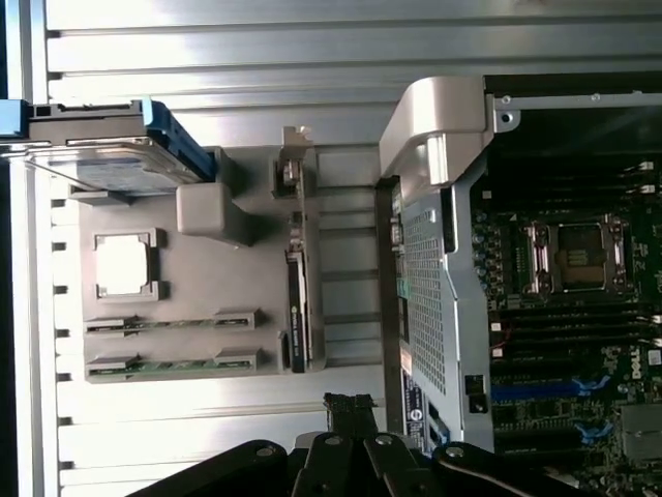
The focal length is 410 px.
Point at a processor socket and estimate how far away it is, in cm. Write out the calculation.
Location: (575, 256)
Opposite edges: (530, 256), (623, 252)
Size in pixels = √((623 - 530)² + (256 - 252)²) = 93 px
Real size ≈ 8.6 cm
Depth = focal length · real size / size in pixels = 410 · 8.6 / 93 = 37.9 cm
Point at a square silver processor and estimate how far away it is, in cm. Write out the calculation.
Location: (125, 254)
Opposite edges: (126, 233), (129, 300)
Size in pixels = √((129 - 126)² + (300 - 233)²) = 67 px
Real size ≈ 5.9 cm
Depth = focal length · real size / size in pixels = 410 · 5.9 / 67 = 36.1 cm
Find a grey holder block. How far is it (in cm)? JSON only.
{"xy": [208, 212], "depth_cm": 23.4}
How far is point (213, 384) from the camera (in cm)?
36.7
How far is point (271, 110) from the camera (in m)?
0.380
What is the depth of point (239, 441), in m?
0.365
